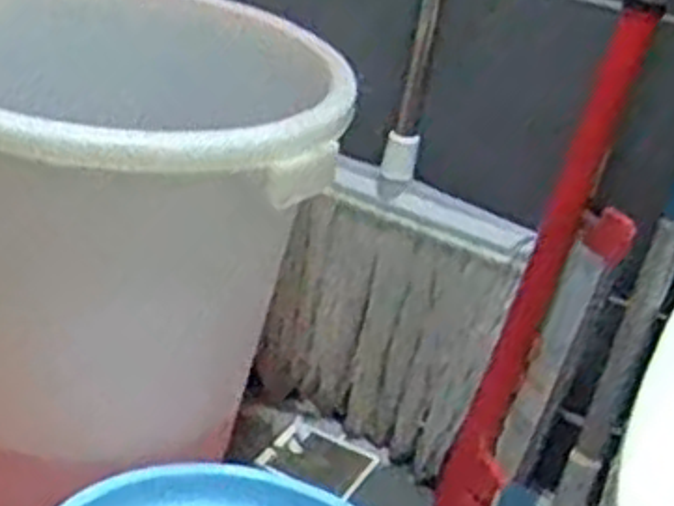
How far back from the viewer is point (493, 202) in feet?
4.210

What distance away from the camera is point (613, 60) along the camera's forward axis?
1168 millimetres

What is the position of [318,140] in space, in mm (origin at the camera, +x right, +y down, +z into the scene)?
(-18, -99, 1001)

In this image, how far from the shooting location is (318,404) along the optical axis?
1.475 meters

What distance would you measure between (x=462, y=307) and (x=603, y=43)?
0.337 metres

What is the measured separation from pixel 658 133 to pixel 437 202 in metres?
0.264

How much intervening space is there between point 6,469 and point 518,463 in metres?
0.569

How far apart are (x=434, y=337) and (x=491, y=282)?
0.361ft

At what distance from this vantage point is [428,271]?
1.325 metres

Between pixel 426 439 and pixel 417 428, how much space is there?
0.018 metres

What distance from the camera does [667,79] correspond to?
1.282m

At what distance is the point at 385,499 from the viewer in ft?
4.689

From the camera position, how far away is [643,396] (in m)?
0.984

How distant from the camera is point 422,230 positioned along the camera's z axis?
4.280 ft

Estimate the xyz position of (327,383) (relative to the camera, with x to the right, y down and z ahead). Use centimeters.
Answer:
(-1.4, 17.0, 146.0)

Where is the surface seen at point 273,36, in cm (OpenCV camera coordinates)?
(-7.4, -24.6, 127.5)

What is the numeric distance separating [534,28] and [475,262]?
0.267 meters

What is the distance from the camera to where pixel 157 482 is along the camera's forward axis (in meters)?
1.061
